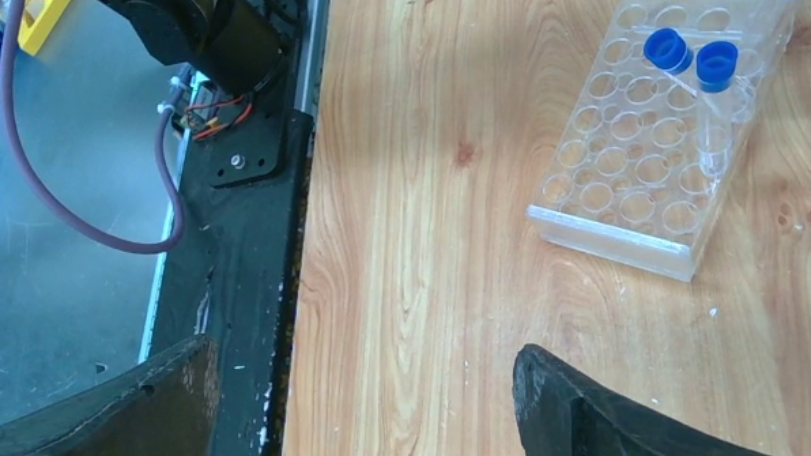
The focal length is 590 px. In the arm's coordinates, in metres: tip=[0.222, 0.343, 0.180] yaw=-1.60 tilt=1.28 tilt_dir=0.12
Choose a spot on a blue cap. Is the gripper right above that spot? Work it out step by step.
Blue cap: at (719, 52)
Spot straight below the gripper: (527, 426)
Error right in the picture ≈ 0.103 m
Error up in the picture ≈ 0.113 m
Picture right, in the arm's axes = (cos(yaw), sin(yaw)) = (cos(-1.60), sin(-1.60)) = (-0.029, -1.000)
Picture up, in the arm's axes = (-sin(yaw), cos(yaw)) = (1.000, -0.029)
Move = error right · picture right + error up · picture up = 0.103 · (-0.029, -1.000) + 0.113 · (1.000, -0.029) = (0.110, -0.106) m
New position = tip + move = (0.222, 0.343) + (0.110, -0.106) = (0.332, 0.237) m
Length of the move = √(0.110² + (-0.106)²) = 0.153 m
Lined up (within 0.02 m)? 0.153 ≥ 0.02, so no
